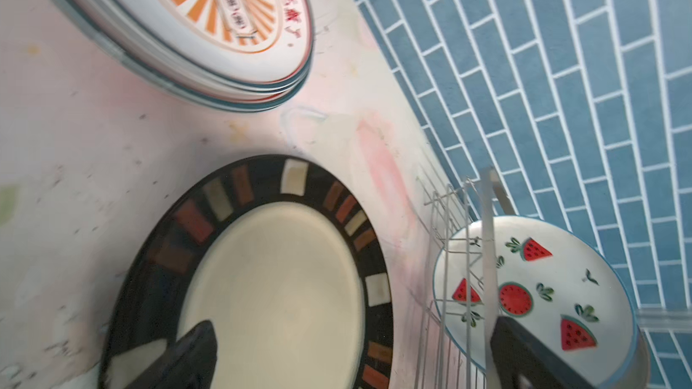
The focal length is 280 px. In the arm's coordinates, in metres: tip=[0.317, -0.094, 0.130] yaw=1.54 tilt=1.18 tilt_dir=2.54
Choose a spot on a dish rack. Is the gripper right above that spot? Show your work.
Dish rack: pixel (450, 374)
Where the gripper would land: (181, 322)
Error right in the image ≈ 0.366 m
Error up in the image ≈ -0.075 m
Image right, in the arm's axes = (cos(yaw), sin(yaw)) = (cos(1.54), sin(1.54)) = (0.031, 1.000)
Image up, in the arm's axes = (-sin(yaw), cos(yaw)) = (-1.000, 0.031)
Move = error right × image right + error up × image up = 0.366 × (0.031, 1.000) + (-0.075) × (-1.000, 0.031) = (0.086, 0.364) m
Target = tip + move = (0.317, -0.094) + (0.086, 0.364) = (0.403, 0.270) m
Length of the move = √(0.086² + 0.364²) = 0.374 m
Lined up (within 0.02 m)? 0.374 ≥ 0.02, so no
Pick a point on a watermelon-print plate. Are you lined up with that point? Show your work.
Watermelon-print plate: pixel (562, 292)
Where the gripper would land: (181, 322)
Error right in the image ≈ 0.361 m
Error up in the image ≈ 0.019 m
Image right, in the arm's axes = (cos(yaw), sin(yaw)) = (cos(1.54), sin(1.54)) = (0.031, 1.000)
Image up, in the arm's axes = (-sin(yaw), cos(yaw)) = (-1.000, 0.031)
Move = error right × image right + error up × image up = 0.361 × (0.031, 1.000) + 0.019 × (-1.000, 0.031) = (-0.008, 0.362) m
Target = tip + move = (0.317, -0.094) + (-0.008, 0.362) = (0.309, 0.268) m
Length of the move = √((-0.008)² + 0.362²) = 0.362 m
Lined up (within 0.02 m)? 0.362 ≥ 0.02, so no
